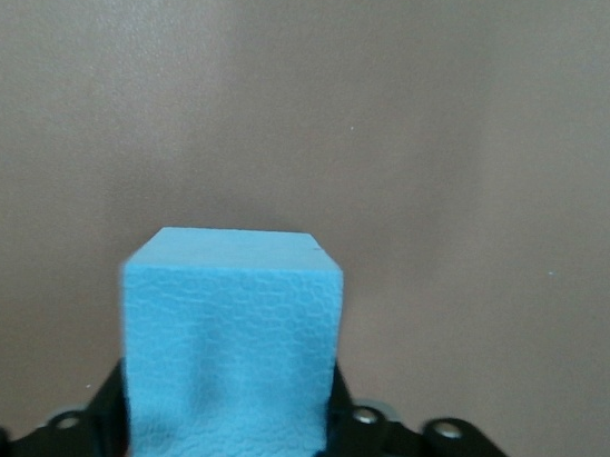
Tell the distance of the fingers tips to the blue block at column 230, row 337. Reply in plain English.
Straight-line range from the fingertips to the blue block at column 230, row 337: 5.3 cm.
